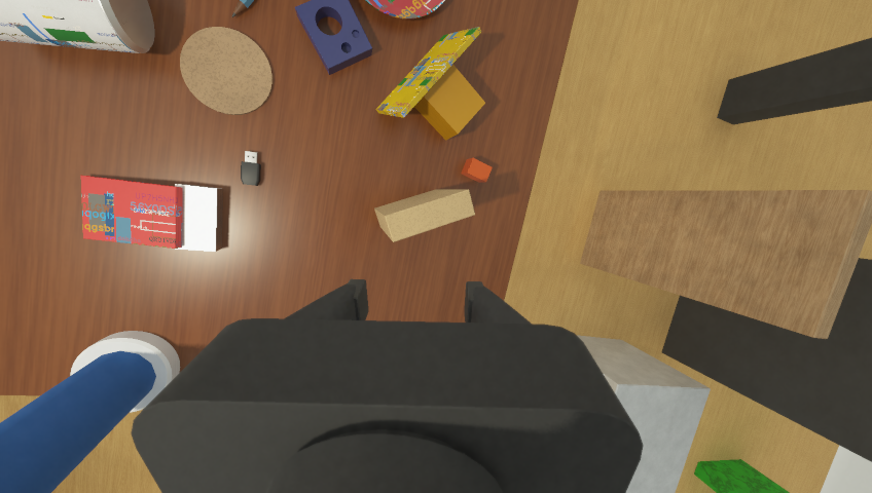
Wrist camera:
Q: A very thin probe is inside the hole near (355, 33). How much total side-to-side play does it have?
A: 0.3 inches.
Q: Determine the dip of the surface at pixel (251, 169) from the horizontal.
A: 1 deg.
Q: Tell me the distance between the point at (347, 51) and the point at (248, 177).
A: 7.1 inches.
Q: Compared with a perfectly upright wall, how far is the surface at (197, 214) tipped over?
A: 90 deg.
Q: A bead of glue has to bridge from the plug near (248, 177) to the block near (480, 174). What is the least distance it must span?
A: 9.6 inches.
